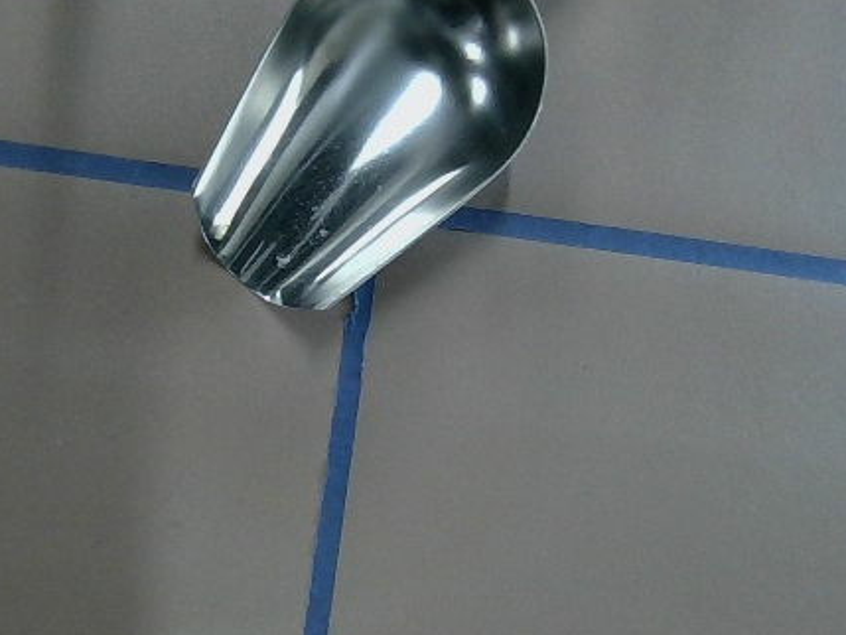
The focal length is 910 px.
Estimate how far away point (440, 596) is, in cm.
37.8
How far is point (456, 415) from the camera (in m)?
0.376
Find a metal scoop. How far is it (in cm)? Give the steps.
Pixel: (395, 89)
Opposite edges: (287, 20), (512, 155)
Size in pixels = √((512 - 287)² + (155 - 20)²) = 262 px
Real size ≈ 9.8 cm
Depth = focal length × real size / size in pixels = 910 × 9.8 / 262 = 34.0 cm
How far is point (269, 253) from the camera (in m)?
0.357
